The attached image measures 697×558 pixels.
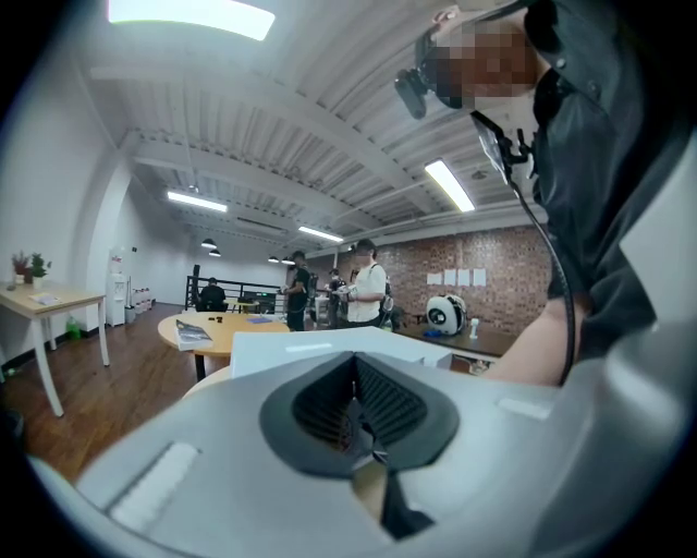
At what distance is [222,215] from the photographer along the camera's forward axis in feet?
11.823

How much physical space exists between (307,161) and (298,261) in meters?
1.507

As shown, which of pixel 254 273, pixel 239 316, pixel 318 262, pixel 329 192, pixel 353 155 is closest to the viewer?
pixel 239 316

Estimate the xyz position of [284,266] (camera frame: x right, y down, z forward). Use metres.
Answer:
(-1.985, -0.168, 4.768)

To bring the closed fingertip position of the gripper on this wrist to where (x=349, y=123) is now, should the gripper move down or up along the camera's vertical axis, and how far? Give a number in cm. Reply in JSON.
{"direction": "up", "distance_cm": 170.1}

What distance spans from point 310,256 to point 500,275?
515.3 cm

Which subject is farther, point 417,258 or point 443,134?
point 417,258

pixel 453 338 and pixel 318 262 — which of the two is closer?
pixel 453 338

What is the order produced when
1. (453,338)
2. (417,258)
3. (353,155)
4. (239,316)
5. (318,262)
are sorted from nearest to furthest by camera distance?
(453,338)
(239,316)
(353,155)
(417,258)
(318,262)

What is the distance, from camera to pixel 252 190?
9.529 feet

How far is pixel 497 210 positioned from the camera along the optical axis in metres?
1.996

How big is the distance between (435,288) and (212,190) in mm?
5090

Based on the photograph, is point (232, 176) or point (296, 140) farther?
point (232, 176)

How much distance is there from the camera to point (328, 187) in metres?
2.841

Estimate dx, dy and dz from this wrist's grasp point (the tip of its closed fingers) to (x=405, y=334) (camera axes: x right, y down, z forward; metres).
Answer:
(0.491, 0.510, 1.294)

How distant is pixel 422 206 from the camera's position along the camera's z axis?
2.648 m

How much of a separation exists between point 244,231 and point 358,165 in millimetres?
3738

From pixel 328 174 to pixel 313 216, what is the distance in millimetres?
1774

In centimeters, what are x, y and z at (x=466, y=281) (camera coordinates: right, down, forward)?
(207.4, 17.5, 259.9)

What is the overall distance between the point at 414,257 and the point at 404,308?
44.88 inches

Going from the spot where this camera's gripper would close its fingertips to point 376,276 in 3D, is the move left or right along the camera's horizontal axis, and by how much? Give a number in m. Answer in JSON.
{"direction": "right", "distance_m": 0.205}

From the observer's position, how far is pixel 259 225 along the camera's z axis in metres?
4.092

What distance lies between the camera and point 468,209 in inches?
76.37

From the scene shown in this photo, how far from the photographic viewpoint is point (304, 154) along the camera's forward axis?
6.548ft

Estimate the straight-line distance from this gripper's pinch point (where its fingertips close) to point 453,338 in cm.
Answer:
153.8

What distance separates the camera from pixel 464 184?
2190mm

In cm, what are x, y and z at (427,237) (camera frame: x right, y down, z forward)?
(162.0, -74.0, 326.5)
